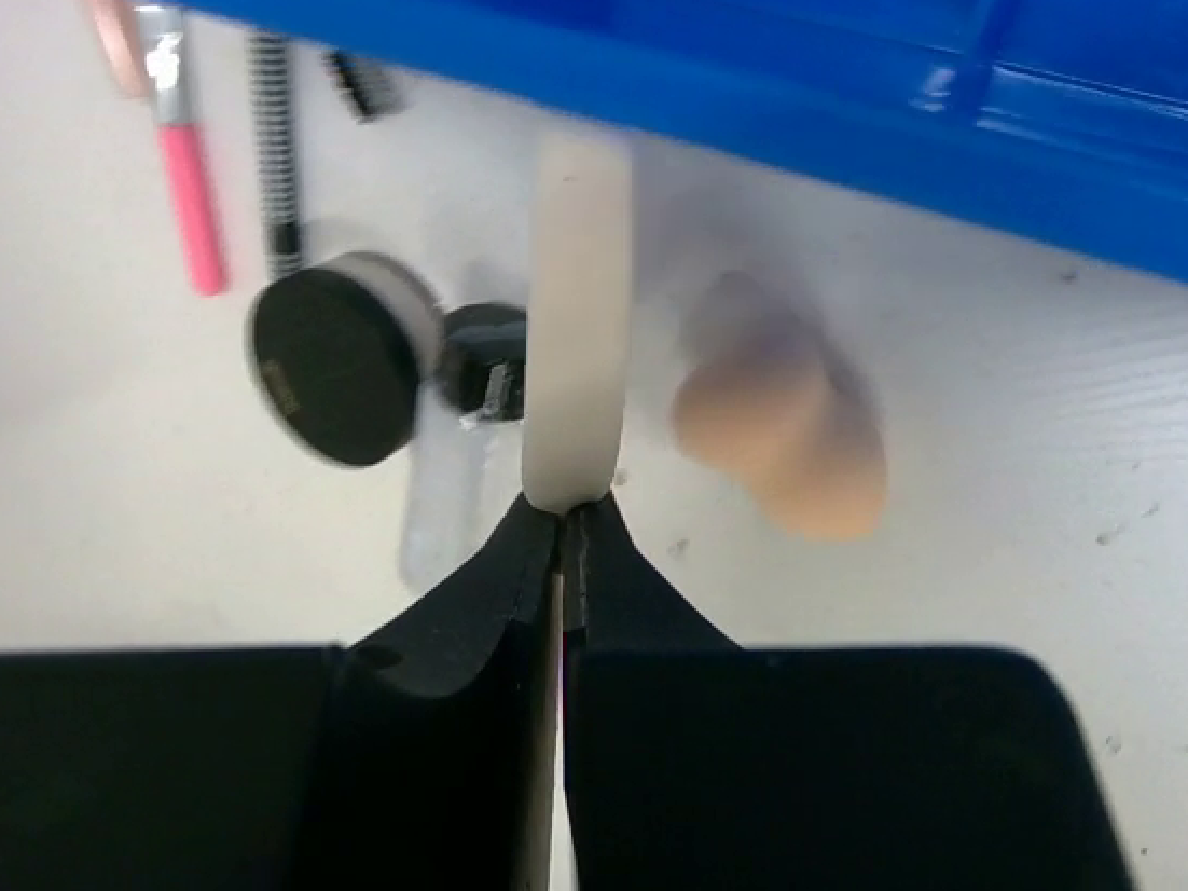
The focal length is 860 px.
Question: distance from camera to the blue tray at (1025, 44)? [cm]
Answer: 15.5 centimeters.

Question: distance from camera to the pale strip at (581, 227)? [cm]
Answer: 11.5 centimeters.

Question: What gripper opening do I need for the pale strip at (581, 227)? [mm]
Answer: 14 millimeters.

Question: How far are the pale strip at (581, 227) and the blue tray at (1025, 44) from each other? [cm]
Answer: 9.9 centimeters.

